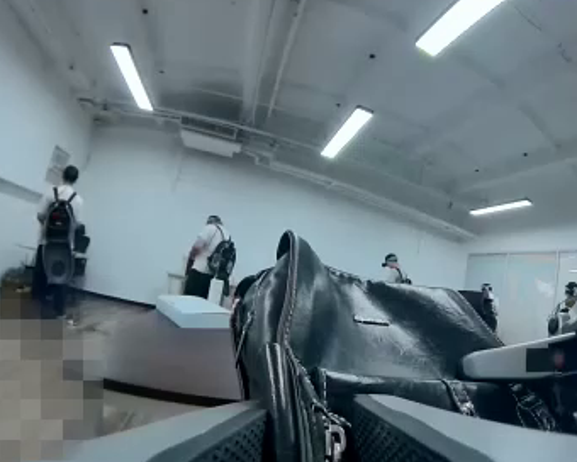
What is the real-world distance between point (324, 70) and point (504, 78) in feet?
7.527

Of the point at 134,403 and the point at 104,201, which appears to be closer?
the point at 134,403

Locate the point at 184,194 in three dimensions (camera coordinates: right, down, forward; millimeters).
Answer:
(-1845, -673, 4469)

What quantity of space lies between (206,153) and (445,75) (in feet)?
13.009

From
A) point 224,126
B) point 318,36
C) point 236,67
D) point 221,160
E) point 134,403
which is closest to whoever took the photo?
point 134,403

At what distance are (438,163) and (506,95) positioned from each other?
2129 millimetres

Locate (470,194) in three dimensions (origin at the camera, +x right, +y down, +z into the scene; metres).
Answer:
(4.126, -0.963, 5.078)

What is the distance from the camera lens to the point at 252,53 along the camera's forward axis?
2.911m

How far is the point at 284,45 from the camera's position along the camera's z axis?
2823 millimetres

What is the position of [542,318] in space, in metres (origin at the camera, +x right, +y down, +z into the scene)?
(4.712, 1.461, 3.268)

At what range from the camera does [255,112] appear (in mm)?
4002

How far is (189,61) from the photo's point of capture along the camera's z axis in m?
3.192

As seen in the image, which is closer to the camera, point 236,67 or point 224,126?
point 236,67

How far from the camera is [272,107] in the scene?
3.906 metres

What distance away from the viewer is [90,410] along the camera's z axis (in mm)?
381

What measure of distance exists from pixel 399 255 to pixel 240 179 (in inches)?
140.67

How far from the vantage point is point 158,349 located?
24.95 inches

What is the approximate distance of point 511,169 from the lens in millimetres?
3759

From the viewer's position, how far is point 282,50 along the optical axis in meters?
2.910

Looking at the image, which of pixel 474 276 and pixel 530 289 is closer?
pixel 530 289

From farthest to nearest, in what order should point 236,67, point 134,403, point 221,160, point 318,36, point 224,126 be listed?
point 221,160 → point 224,126 → point 236,67 → point 318,36 → point 134,403

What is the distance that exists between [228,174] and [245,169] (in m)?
0.322

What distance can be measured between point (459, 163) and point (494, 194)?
132.9 cm
